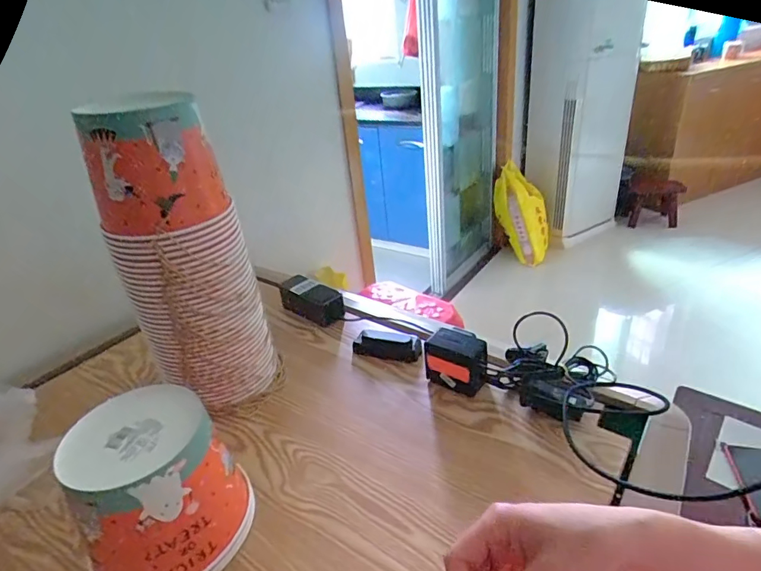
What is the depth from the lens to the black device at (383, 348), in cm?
76.6
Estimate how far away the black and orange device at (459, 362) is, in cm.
65.9
